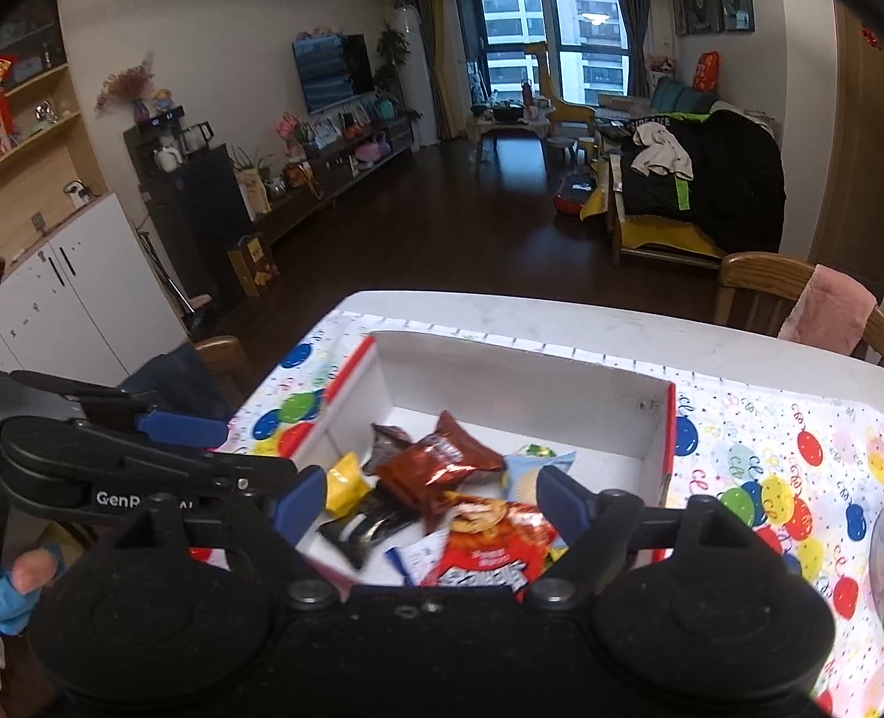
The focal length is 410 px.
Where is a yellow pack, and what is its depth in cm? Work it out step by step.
Location: (344, 489)
Endpoints: (327, 470), (359, 503)
Span in the image = sqrt((359 - 327)^2 + (503 - 470)^2) = 46 px
Physical span: about 4.1 cm
Depth = focal length * physical span / span in the image = 410 * 4.1 / 46 = 36.5 cm
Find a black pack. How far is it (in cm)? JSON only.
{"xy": [368, 528], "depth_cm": 32.7}
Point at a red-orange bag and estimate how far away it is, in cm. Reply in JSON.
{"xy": [492, 544], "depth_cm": 27.3}
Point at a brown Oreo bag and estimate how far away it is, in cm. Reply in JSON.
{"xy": [437, 462], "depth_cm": 33.9}
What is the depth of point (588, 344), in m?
0.486
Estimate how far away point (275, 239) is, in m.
2.369
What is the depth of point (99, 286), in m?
1.363
